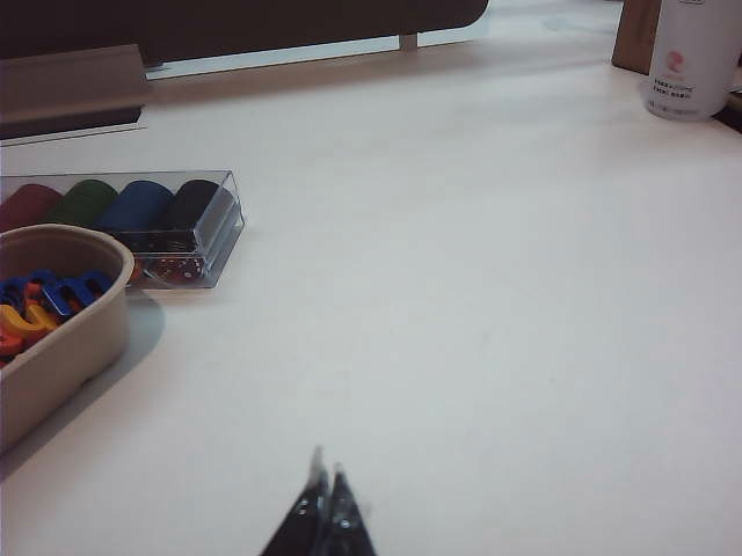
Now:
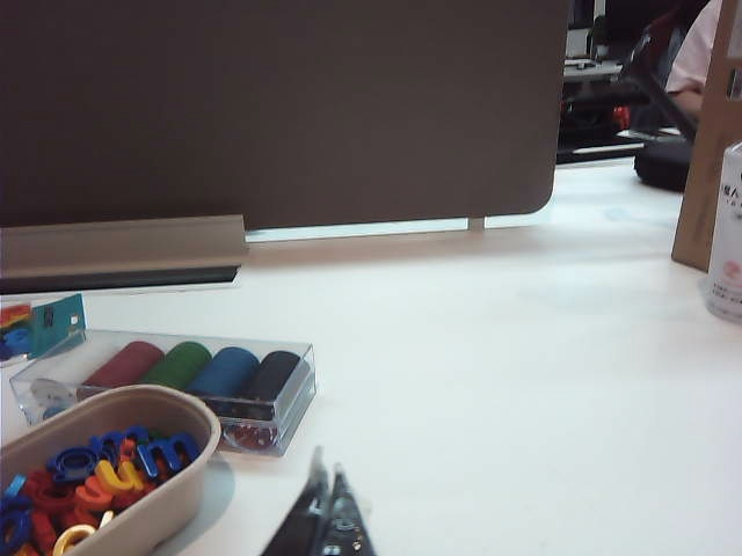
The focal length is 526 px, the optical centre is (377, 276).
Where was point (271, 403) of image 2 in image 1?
[191, 231]
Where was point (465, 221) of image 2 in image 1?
[396, 40]
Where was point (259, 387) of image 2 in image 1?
[175, 217]
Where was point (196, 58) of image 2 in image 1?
out of view
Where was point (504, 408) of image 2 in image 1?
[445, 220]
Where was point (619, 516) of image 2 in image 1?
[560, 303]
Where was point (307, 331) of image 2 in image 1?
[227, 162]
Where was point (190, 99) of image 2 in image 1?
out of view
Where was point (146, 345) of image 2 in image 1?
[39, 188]
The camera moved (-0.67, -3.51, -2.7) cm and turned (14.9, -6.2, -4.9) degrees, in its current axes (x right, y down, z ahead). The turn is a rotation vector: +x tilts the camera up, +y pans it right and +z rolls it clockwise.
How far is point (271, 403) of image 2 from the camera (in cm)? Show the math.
Same point in image 1: (191, 231)
Lens distortion: small
Corrected for the turn = (191, 231) rotated by (-14.9, 6.2, 4.9) degrees = (250, 355)
Shift in y = 355 − 403 = -48 px
Pixels from centre = 355 − 276 = 79 px
Depth = (focal length × move down − pixels from centre × move ahead) / shift = (526 × (-3.51) − 79 × (-2.7)) / (-48) = (-1846.26 − (-213.3)) / (-48) = -1632.96 / (-48) = 34.0 cm
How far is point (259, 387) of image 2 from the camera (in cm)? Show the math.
Same point in image 1: (175, 217)
Lens distortion: small
Corrected for the turn = (175, 217) rotated by (-14.9, 6.2, 4.9) degrees = (238, 340)
Shift in y = 340 − 387 = -47 px
Pixels from centre = 340 − 276 = 64 px
Depth = (focal length × move down − pixels from centre × move ahead) / shift = (526 × (-3.51) − 64 × (-2.7)) / (-47) = (-1846.26 − (-172.8)) / (-47) = -1673.46 / (-47) = 35.6 cm
